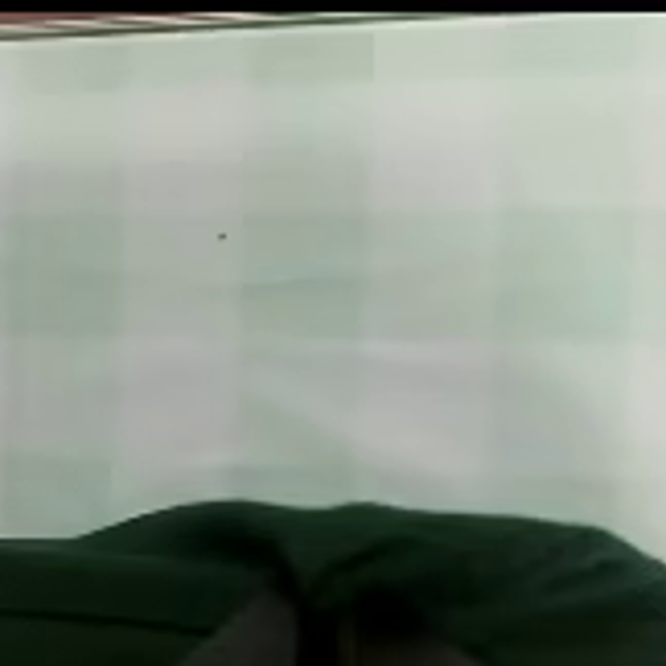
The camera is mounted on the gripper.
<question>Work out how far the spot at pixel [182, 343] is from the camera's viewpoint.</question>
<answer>312 mm</answer>
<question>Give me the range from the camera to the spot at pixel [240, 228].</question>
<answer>318 mm</answer>
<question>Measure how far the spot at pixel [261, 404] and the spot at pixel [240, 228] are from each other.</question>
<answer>60 mm</answer>
